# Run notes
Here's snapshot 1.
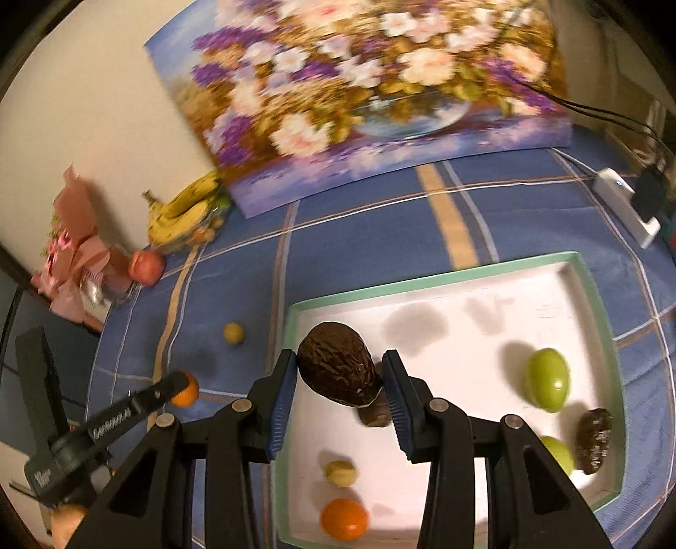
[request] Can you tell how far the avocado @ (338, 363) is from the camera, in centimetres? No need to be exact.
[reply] 11 cm
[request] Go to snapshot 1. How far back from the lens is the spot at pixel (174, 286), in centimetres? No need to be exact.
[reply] 41 cm
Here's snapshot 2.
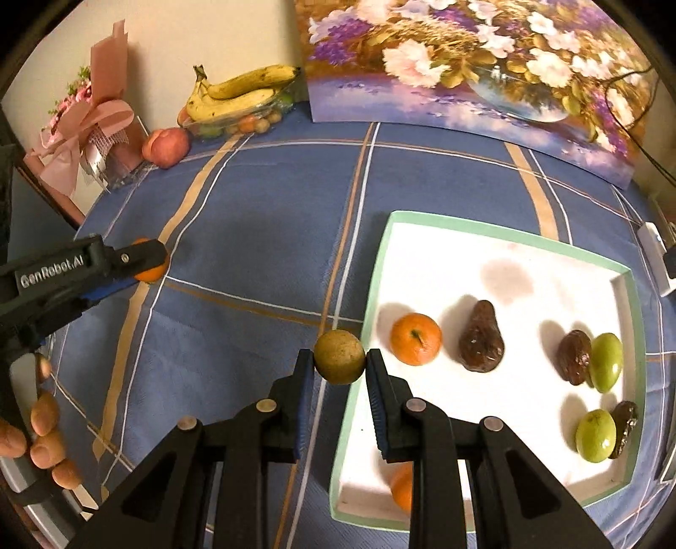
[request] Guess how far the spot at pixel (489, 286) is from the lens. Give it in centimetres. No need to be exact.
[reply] 19 cm
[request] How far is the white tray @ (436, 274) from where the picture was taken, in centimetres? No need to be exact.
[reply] 20 cm
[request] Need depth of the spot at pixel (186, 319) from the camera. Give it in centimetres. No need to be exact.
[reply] 22 cm
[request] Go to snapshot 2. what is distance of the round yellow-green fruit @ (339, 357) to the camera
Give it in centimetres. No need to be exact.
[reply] 11 cm
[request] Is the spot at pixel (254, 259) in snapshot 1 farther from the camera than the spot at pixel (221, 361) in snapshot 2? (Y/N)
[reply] Y
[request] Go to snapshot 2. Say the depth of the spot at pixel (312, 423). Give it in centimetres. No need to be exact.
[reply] 17 cm
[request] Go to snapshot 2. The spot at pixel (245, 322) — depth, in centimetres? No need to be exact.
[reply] 21 cm
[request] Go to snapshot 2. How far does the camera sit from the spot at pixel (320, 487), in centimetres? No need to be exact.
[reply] 15 cm
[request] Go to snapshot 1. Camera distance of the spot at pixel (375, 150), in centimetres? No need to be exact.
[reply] 32 cm
